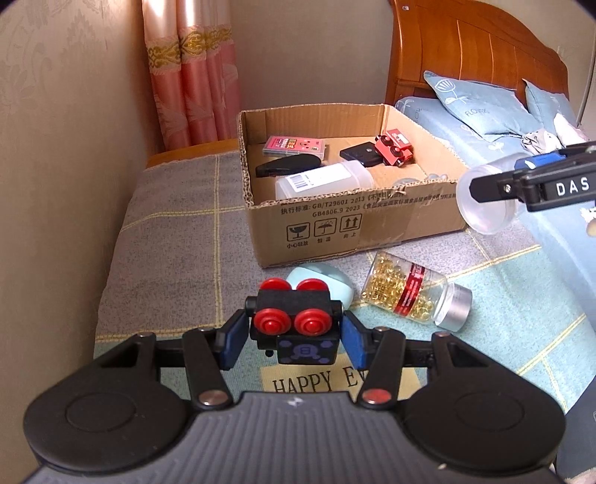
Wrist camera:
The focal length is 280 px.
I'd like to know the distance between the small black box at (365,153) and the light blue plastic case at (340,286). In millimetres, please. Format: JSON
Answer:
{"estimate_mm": 237}
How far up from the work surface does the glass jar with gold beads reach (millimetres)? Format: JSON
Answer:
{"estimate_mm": 44}
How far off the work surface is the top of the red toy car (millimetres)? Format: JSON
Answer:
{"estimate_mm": 54}
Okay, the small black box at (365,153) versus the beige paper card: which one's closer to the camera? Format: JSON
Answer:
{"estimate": "beige paper card"}
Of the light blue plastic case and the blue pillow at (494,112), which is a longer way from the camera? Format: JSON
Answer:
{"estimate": "blue pillow"}
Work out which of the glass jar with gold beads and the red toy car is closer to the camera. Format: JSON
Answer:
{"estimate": "glass jar with gold beads"}
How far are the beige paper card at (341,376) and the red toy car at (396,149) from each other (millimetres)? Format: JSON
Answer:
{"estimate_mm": 292}
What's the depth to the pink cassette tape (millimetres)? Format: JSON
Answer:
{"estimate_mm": 385}
